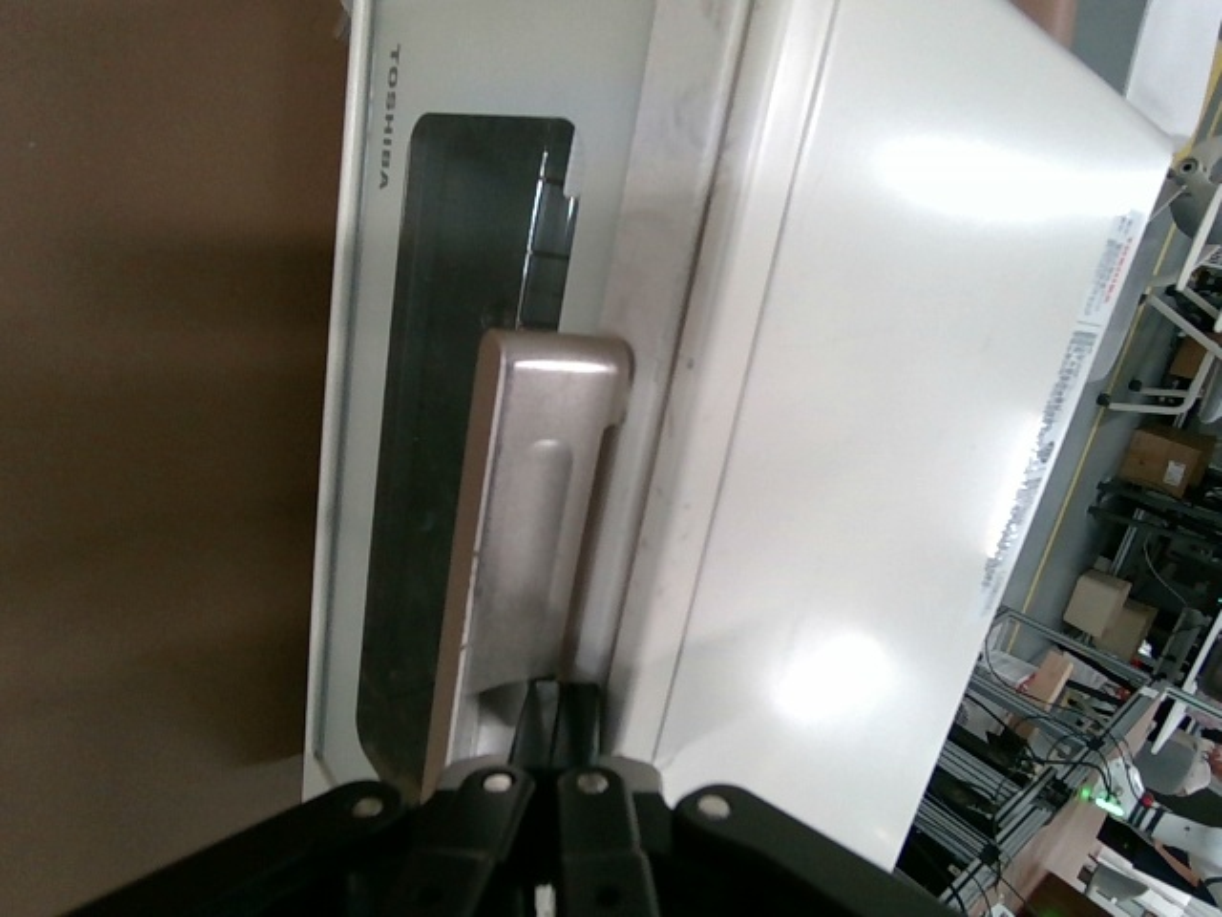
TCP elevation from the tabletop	7.8 in
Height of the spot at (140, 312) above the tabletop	0.0 in
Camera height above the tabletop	11.6 in
